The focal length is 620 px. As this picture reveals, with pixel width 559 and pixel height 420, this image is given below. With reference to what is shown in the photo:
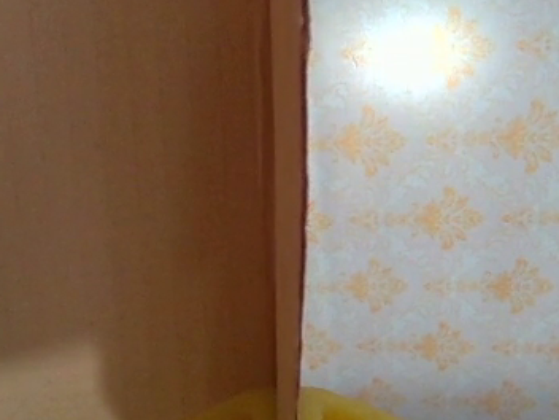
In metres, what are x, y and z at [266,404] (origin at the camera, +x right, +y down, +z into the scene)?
(-0.002, 0.026, 0.085)

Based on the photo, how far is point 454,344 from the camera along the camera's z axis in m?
0.581

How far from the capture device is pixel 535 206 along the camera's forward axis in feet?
1.620

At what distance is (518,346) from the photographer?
57.2cm

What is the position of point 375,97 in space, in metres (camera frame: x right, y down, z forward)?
(0.072, -0.085, 0.464)

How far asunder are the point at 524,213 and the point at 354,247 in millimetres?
142

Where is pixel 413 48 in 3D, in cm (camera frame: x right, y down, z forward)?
(9.6, -11.6, 44.0)

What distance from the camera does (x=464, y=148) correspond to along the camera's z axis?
47.6cm

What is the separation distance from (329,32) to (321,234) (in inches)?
6.91

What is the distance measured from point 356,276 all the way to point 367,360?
102 millimetres

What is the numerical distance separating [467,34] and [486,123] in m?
0.071

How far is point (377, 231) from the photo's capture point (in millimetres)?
527

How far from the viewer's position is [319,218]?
527 millimetres

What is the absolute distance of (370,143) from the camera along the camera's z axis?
485 millimetres

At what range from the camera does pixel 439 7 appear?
0.422 metres

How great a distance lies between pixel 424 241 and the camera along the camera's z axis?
0.526 m
